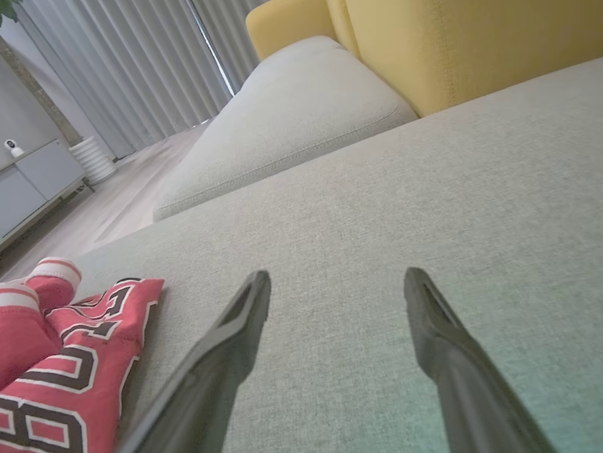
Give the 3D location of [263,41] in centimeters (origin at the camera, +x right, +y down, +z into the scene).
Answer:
(-27.3, -136.3, 260.0)

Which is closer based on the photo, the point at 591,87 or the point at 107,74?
the point at 591,87

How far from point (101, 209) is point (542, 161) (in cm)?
268.9

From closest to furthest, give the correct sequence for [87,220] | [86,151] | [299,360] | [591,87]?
[299,360], [591,87], [87,220], [86,151]

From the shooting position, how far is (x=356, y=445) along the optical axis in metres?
0.129

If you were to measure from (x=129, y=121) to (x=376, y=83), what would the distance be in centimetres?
379.8

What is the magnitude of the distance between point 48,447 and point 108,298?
0.104m

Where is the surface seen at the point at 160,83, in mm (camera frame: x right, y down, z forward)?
(-1429, -1447, 3650)

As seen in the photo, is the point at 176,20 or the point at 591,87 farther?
the point at 176,20

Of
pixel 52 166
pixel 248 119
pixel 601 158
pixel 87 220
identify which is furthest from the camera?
pixel 52 166

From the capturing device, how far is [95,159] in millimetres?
3272

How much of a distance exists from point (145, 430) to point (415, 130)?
358mm

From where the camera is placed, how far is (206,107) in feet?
12.291

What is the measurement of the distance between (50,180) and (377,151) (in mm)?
3074

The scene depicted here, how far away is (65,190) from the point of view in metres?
2.805

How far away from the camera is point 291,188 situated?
35.0cm

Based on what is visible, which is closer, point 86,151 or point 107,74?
point 86,151

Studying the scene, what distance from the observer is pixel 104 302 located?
24.9cm

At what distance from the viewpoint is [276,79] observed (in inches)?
46.72

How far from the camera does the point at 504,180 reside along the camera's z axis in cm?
21.5

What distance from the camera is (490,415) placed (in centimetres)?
5.7

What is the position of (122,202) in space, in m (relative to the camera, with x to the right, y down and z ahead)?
(-1.185, -0.157, 2.348)

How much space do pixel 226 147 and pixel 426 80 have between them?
40.2 cm
